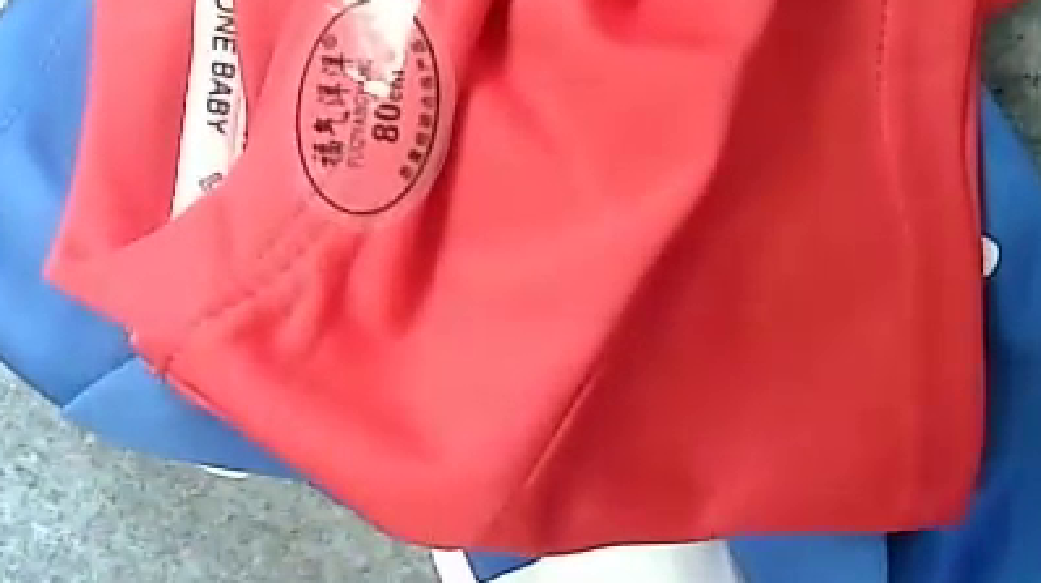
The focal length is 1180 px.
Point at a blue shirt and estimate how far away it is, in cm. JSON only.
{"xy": [1023, 555], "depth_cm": 22.7}
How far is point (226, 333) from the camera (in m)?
0.17
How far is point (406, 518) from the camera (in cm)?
16.6
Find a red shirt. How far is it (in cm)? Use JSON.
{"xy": [631, 213], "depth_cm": 16.9}
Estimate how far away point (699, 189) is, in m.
0.17
